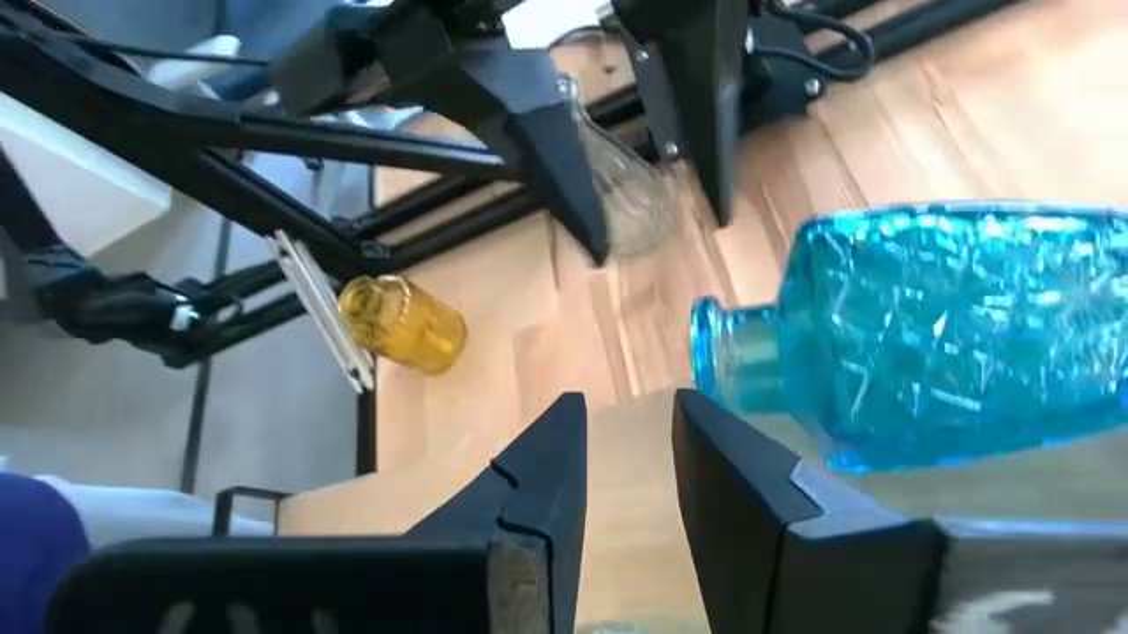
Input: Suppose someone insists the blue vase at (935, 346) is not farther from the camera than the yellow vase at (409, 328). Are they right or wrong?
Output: right
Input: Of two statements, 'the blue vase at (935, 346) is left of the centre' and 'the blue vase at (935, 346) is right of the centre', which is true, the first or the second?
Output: the second
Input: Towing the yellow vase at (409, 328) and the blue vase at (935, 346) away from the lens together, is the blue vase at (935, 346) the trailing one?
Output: yes
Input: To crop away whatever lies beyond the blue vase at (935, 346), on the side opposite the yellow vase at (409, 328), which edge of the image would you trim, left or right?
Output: right
